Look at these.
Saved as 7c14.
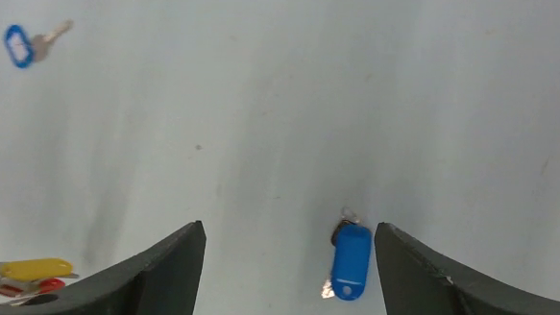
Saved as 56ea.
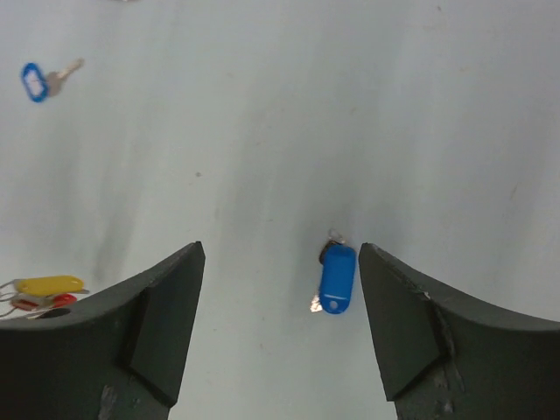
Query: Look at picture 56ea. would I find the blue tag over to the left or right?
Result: Left
